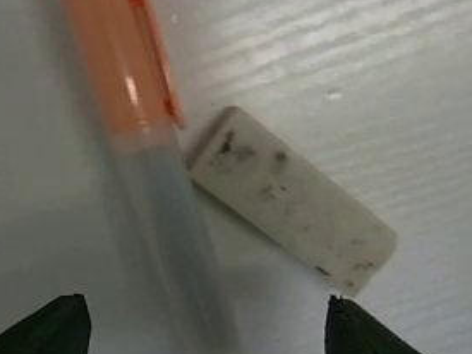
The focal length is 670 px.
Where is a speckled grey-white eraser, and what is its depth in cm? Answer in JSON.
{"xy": [290, 198], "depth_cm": 16.3}
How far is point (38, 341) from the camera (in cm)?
11.3
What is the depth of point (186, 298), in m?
0.175
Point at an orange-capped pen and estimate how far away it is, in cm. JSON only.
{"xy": [139, 157], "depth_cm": 14.9}
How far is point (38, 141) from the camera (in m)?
0.163
